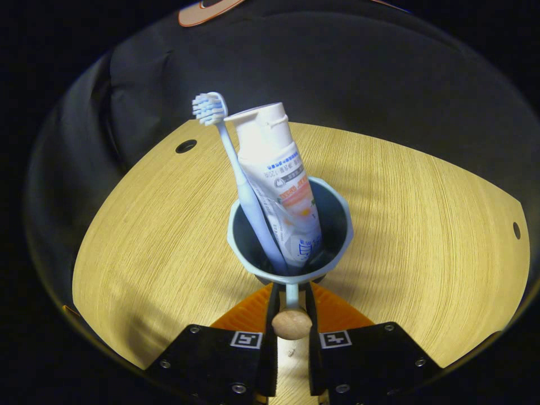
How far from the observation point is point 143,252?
0.247 metres

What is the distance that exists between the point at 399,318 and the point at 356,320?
0.163 m

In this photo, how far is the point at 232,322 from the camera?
7.8cm

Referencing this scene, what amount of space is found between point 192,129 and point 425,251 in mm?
657

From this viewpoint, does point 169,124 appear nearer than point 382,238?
No

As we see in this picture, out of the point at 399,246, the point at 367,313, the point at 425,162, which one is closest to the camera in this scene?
the point at 367,313

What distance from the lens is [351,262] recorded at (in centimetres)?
20.0

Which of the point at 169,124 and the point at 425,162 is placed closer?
the point at 425,162

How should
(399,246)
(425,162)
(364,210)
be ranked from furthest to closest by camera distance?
(425,162) > (364,210) > (399,246)

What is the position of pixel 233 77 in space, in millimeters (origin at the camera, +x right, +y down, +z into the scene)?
(-98, -336, 321)

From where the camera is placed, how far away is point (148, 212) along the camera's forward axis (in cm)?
30.2

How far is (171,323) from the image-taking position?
0.171 meters

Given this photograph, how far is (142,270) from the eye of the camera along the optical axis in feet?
0.745

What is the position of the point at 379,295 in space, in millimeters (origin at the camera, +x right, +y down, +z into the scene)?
(134, 133, 165)

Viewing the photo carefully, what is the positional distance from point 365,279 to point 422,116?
0.365 meters

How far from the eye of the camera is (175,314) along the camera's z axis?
0.592 ft

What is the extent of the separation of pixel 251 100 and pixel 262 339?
47.8 centimetres

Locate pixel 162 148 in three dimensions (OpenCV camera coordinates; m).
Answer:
(-0.333, -0.187, 0.455)

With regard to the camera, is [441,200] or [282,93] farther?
[282,93]

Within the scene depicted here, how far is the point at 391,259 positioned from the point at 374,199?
0.112 metres

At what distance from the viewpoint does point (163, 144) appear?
18.52 inches

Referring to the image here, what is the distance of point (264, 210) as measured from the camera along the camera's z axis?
11.2 centimetres

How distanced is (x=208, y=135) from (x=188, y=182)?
193 mm
